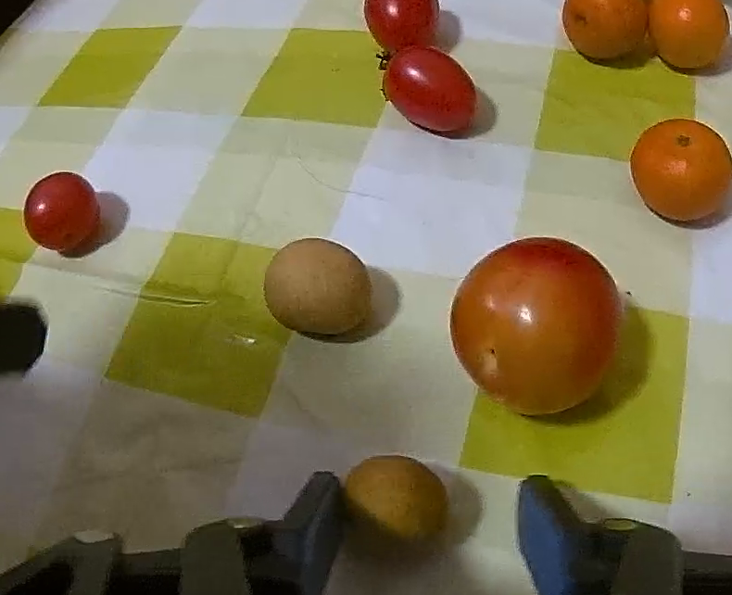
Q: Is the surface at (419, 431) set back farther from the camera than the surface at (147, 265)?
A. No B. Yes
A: A.
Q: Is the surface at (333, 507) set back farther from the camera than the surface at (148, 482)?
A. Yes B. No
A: B.
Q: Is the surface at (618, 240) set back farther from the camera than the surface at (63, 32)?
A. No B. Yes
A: A.
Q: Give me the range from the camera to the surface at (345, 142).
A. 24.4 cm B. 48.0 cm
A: A.
